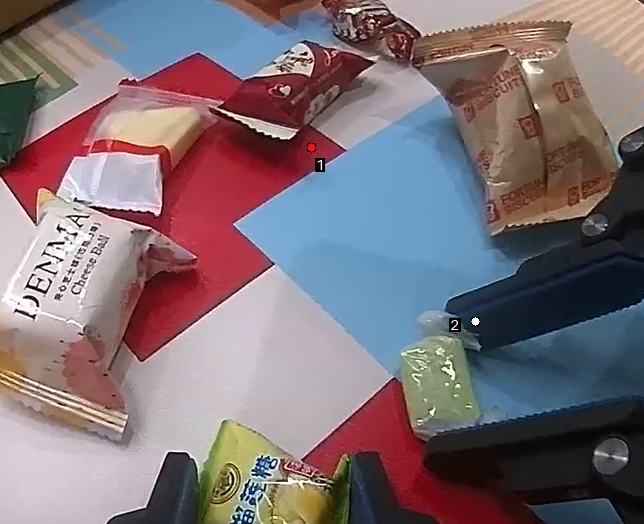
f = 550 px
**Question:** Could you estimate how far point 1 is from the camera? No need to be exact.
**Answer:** Around 19 cm.

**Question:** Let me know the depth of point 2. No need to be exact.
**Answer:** Around 13 cm.

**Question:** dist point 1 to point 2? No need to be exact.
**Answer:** Around 9 cm.

